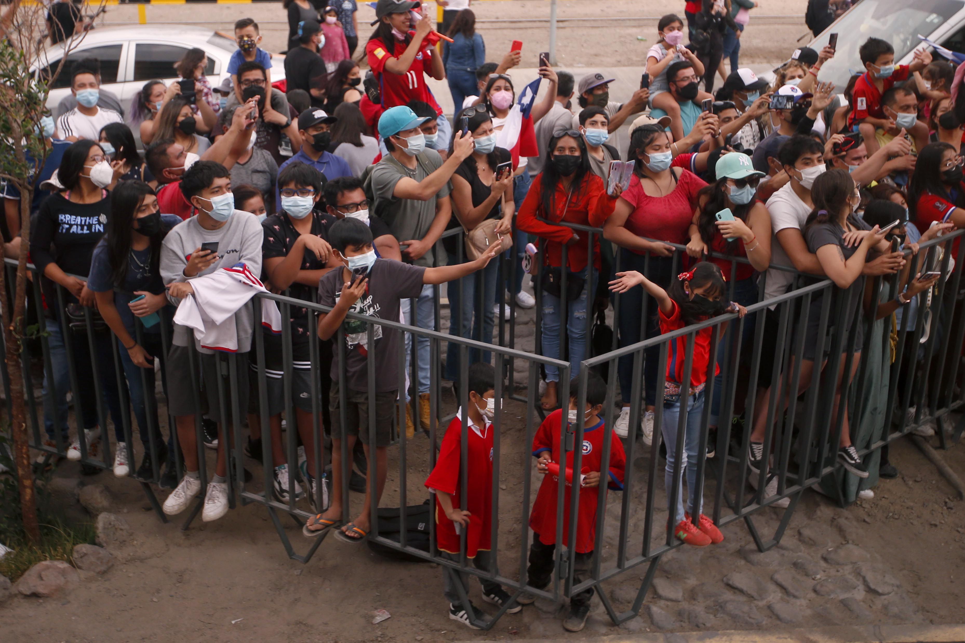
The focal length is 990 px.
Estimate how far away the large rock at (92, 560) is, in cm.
510.9
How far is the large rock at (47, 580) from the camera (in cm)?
494.1
